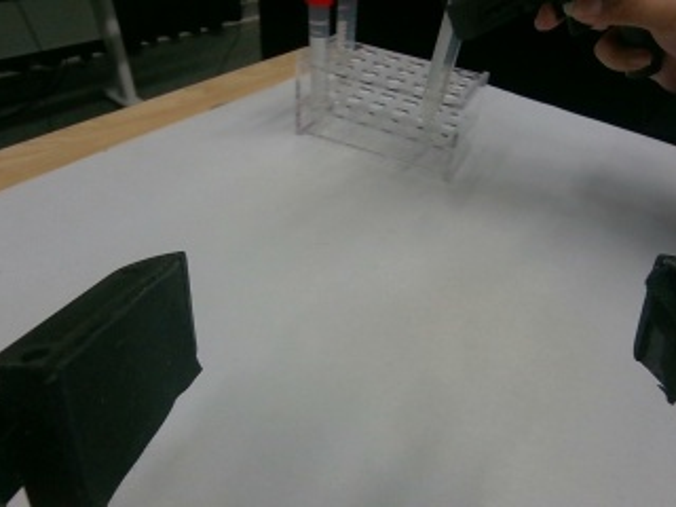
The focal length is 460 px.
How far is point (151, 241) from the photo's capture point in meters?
0.324

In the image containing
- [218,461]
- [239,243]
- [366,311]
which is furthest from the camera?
[239,243]

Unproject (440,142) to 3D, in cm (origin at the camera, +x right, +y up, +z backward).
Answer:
(8.7, 9.4, -38.5)

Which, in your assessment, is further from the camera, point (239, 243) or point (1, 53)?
point (1, 53)

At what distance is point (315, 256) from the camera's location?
321 millimetres

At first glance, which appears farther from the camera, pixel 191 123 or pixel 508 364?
pixel 191 123

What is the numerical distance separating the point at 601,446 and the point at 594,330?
0.081 meters

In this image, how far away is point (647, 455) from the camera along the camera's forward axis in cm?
21.9

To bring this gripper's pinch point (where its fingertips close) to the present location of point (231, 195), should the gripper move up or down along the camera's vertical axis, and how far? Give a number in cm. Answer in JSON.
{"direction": "up", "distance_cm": 5.3}

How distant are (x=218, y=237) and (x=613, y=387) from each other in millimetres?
268

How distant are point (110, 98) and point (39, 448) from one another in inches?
79.53

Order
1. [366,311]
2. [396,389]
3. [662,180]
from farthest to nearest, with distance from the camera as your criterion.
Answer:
[662,180], [366,311], [396,389]

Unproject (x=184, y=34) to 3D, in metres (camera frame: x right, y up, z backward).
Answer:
(-0.757, 1.088, -2.335)

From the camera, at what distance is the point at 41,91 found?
1.831 m

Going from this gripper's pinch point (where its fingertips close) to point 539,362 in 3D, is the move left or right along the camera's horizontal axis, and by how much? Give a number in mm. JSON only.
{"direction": "right", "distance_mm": 100}

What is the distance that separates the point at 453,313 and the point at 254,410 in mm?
133

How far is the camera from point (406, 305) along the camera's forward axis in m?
0.291

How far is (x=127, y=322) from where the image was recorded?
72mm

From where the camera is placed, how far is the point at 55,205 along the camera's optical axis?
0.348 m

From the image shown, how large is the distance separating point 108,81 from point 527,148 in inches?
76.54

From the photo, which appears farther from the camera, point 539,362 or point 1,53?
point 1,53

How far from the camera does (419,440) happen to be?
0.225 m

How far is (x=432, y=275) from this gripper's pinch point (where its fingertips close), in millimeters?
204

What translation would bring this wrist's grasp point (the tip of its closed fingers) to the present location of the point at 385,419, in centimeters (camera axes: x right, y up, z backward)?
(0.6, -7.7, -12.0)

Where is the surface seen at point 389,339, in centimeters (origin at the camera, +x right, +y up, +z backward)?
(3.1, -5.1, -27.1)

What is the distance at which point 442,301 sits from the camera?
295 millimetres
